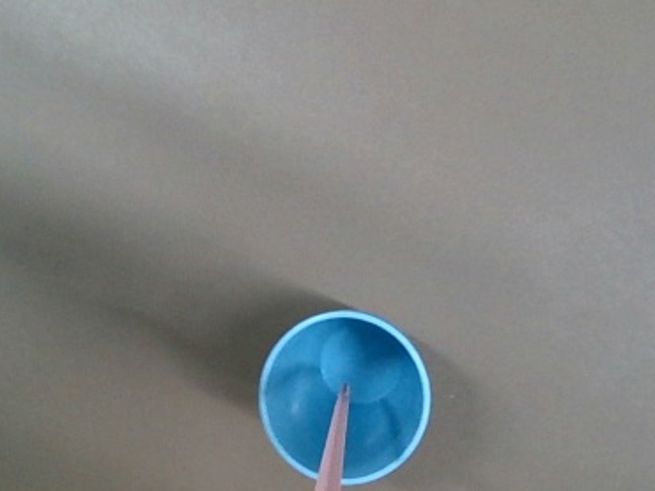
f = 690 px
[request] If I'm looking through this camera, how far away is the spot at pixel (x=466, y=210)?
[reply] 39.9 cm.
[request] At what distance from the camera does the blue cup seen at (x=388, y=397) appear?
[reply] 39.2 cm.
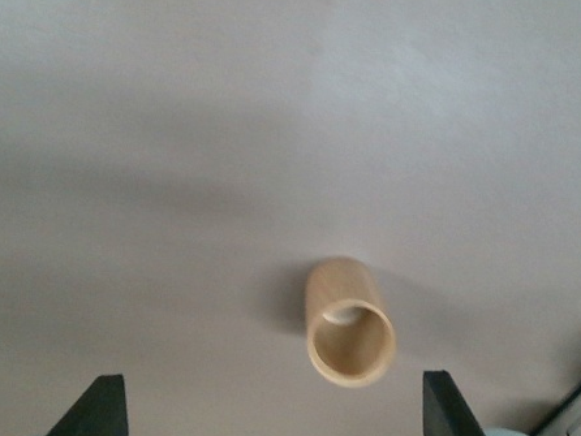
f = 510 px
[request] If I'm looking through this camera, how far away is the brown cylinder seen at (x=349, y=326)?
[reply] 54.5 cm.
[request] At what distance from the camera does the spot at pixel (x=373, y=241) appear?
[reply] 55.5 cm.
